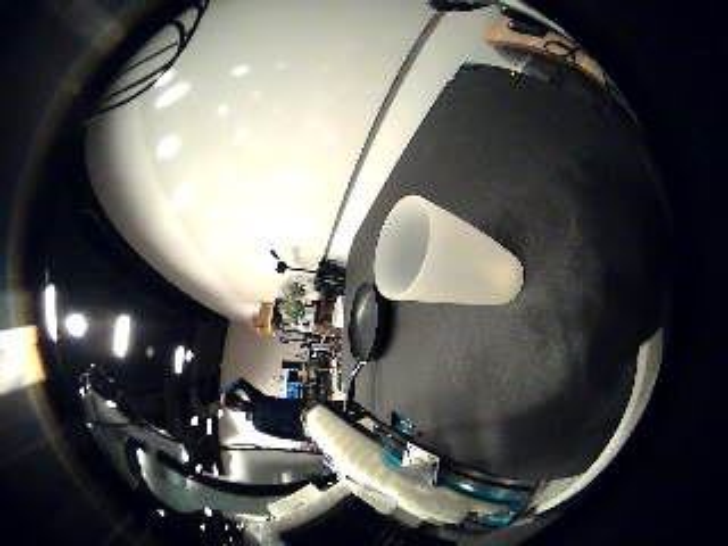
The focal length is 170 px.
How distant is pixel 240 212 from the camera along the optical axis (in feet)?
3.205

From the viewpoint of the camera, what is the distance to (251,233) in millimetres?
1164

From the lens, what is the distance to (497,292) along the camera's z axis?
0.149 metres

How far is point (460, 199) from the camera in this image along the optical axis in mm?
295

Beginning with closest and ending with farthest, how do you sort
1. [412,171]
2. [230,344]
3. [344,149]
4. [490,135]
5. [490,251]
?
[490,251] < [490,135] < [412,171] < [344,149] < [230,344]

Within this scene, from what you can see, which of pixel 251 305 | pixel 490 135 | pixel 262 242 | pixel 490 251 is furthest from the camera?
pixel 251 305

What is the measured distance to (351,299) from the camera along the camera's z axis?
90.1 cm

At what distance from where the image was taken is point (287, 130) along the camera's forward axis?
0.559m

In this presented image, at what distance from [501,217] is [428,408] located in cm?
34.7

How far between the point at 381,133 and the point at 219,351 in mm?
7849

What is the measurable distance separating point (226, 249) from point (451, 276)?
1829 millimetres

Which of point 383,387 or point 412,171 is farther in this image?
point 412,171

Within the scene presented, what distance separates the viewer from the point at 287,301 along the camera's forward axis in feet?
5.593

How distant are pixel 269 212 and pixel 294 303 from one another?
98.2 cm

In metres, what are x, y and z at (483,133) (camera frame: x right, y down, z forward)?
(0.240, -0.270, 0.232)

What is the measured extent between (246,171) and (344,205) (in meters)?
0.575

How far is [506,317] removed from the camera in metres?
0.177

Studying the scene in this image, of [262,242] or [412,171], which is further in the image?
[262,242]

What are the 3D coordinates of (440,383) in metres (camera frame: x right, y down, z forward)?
(0.136, 0.199, 0.249)

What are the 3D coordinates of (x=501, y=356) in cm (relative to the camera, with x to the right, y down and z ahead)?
(18.0, 11.2, 16.6)

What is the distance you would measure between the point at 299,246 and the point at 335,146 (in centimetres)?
84.4

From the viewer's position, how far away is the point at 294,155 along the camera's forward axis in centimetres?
66.9

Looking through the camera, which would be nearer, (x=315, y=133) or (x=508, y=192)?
(x=508, y=192)
